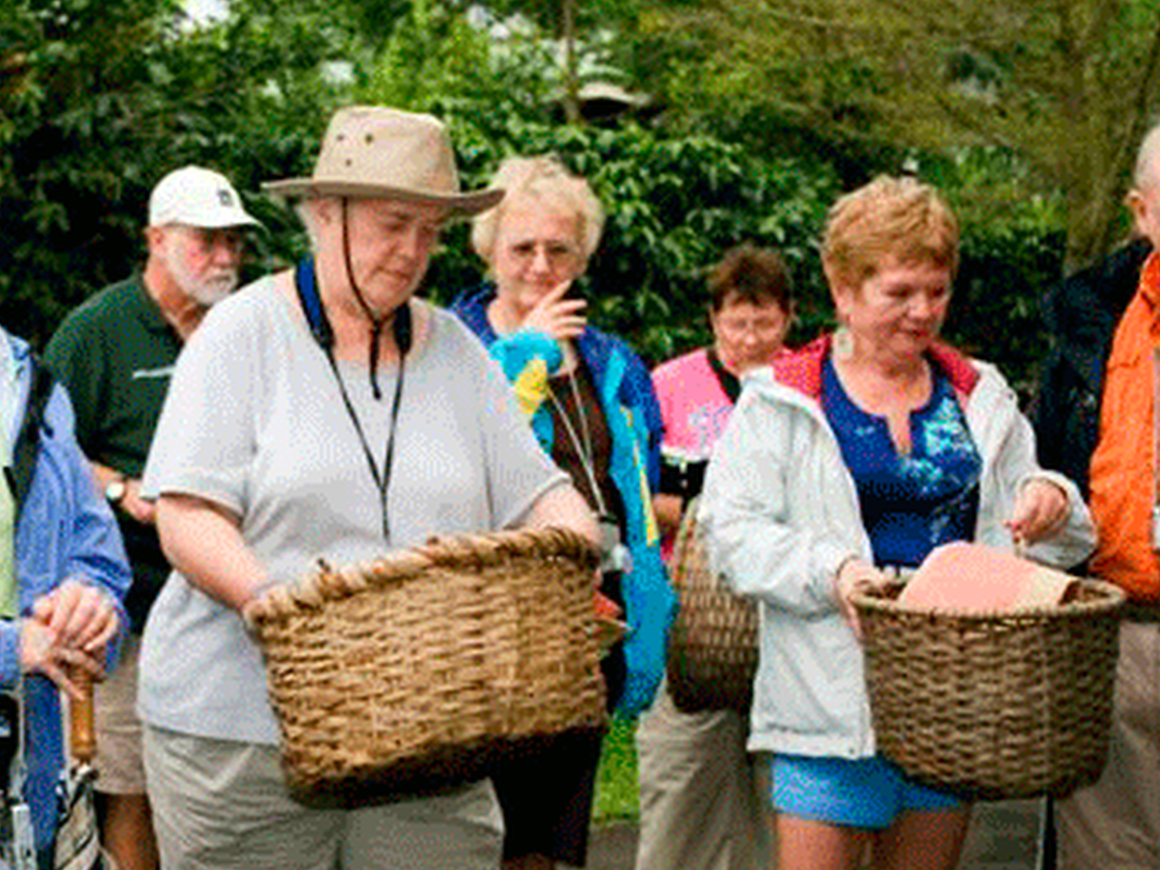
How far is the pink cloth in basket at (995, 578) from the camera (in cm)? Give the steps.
Edge pixels: (910, 574), (1068, 588)
Actual span ≈ 30.2 cm
Apparent span = √((1068 − 910)² + (588 − 574)²) = 159 px
Focal length ≈ 2210 px
Depth = focal length × actual span / apparent span = 2210 × 30.2 / 159 = 419.8 cm
